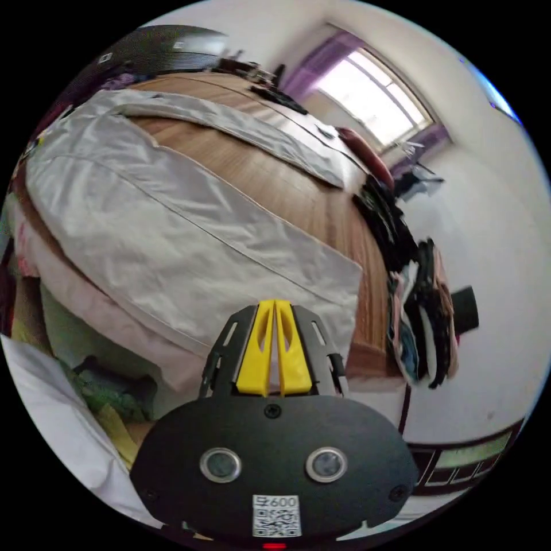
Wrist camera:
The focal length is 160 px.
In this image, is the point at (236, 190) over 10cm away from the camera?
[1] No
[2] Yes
2

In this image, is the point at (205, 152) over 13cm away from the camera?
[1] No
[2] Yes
2

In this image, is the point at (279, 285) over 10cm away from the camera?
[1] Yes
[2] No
1

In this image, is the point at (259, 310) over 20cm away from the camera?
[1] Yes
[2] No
2

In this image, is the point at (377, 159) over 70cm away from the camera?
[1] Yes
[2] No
1

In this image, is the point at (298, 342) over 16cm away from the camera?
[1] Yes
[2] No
2

